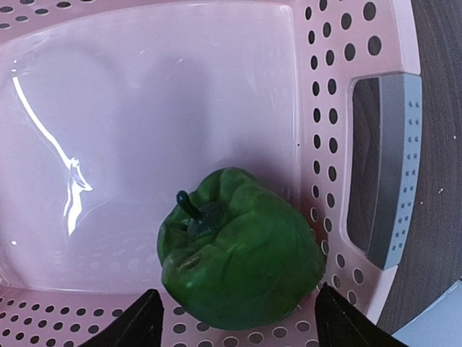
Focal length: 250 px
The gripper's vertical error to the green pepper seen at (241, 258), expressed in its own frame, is 0.02 m up.
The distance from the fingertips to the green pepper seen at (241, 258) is 0.02 m.
